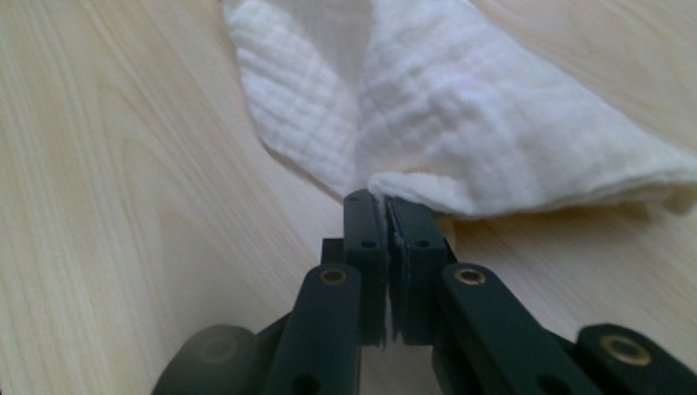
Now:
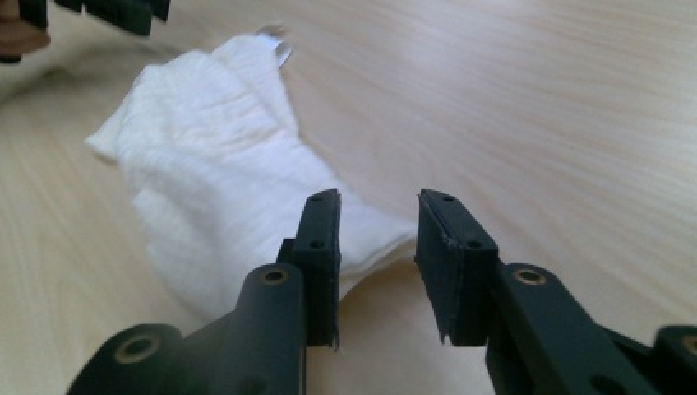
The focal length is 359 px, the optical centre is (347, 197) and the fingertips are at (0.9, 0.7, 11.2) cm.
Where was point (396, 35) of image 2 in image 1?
out of view
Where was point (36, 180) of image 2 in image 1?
[91, 10]
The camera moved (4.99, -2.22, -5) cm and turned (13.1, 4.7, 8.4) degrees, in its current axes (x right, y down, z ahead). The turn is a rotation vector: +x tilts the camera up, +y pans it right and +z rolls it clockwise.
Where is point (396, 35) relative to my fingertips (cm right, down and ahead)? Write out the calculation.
Match in image 1: out of view, so can't triangulate
Depth ≈ 27.8 cm
Right of the camera = (x - centre x) · depth / focal length = (396 - 347) · 27.8 / 359 = 3.8 cm
Down from the camera = (y - centre y) · depth / focal length = (35 - 197) · 27.8 / 359 = -12.5 cm
From the fingertips = (right, down, depth) - fingertips = (3.8, -12.5, 27.8) - (0.9, 0.7, 11.2) = (2.9, -13.2, 16.6) cm
Between the fingers? no
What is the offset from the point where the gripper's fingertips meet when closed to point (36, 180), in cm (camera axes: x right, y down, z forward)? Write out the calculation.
Match in image 1: (91, 10)
Lens distortion: small
Without the rotation = (91, 10) rotated by (-13.1, -4.7, -8.4) degrees = (47, 136)
Shift in y = 136 - 180 = -44 px
Pixels from centre = 136 - 197 = -61 px
Depth = (focal length · move down - pixels from centre · move ahead) / shift = (359 · (-2.22) - (-61) · (-5)) / (-44) = (-796.98 - 305) / (-44) = -1101.98 / (-44) = 25.0 cm
Right of the camera ≈ -21.9 cm
Down from the camera ≈ -1.2 cm
From the fingertips = (right, down, depth) - fingertips = (-21.9, -1.2, 25.0) - (0.9, 0.7, 11.2) = (-22.8, -1.9, 13.8) cm
Between the fingers? no
